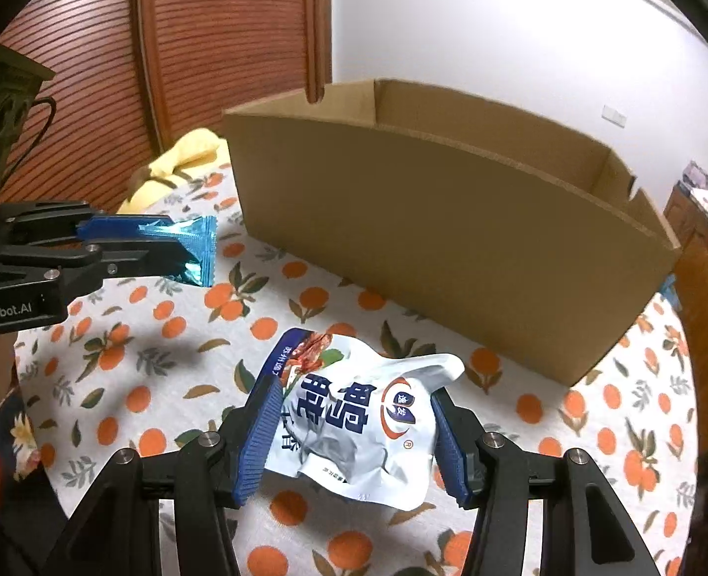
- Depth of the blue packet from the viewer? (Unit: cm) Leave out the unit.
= 13.2
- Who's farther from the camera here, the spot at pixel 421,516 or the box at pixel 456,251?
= box at pixel 456,251
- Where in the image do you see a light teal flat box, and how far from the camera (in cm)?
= Not visible
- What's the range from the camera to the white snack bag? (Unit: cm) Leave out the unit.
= 8.3
